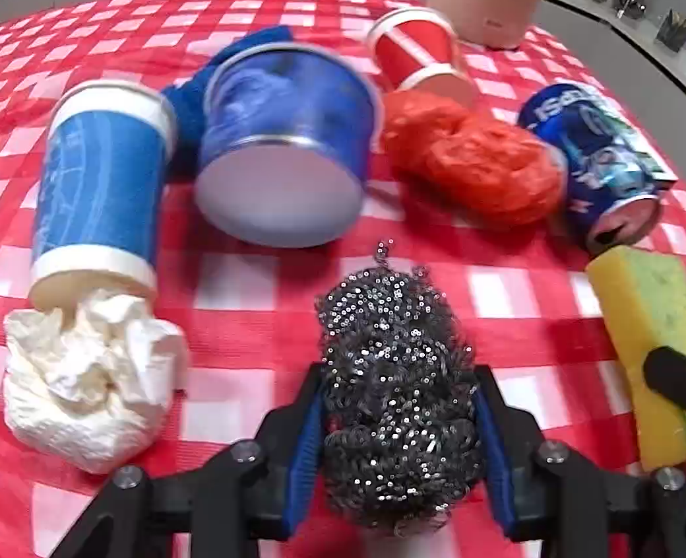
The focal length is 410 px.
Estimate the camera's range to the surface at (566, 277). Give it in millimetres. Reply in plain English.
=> The distance between the lens and the surface at (566, 277) is 200mm.
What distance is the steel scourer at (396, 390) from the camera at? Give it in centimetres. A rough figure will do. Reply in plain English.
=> The steel scourer at (396, 390) is at a depth of 10cm.
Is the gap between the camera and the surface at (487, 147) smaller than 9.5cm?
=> No
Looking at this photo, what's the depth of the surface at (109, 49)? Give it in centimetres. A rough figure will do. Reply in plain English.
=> From the viewpoint of this photo, the surface at (109, 49) is 30cm away.
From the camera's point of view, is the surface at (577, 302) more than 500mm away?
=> No
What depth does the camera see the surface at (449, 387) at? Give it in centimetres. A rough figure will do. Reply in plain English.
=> The distance from the camera to the surface at (449, 387) is 10cm.
